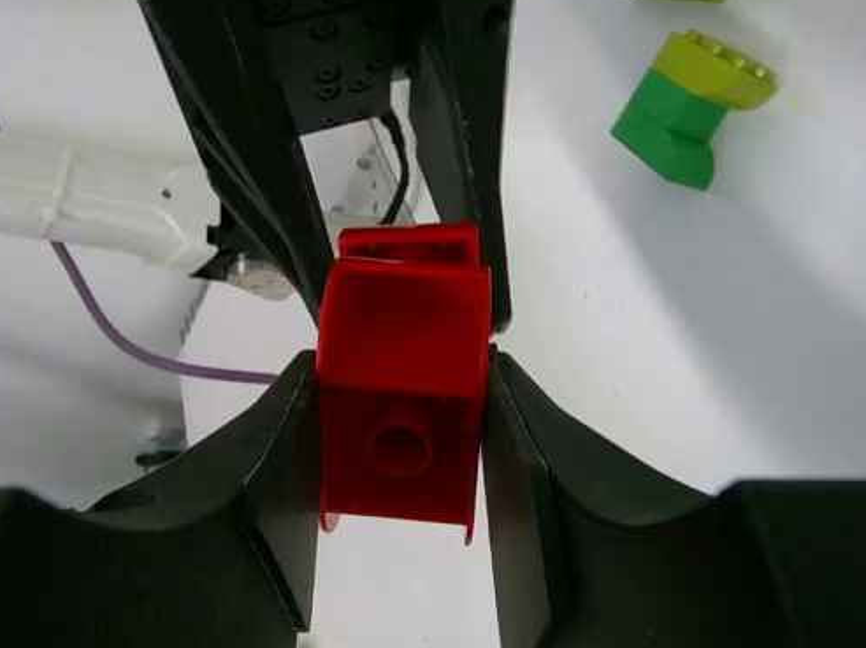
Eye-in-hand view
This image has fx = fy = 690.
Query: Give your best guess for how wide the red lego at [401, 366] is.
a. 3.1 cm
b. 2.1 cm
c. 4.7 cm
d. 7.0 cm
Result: a
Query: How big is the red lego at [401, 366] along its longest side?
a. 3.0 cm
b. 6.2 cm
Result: b
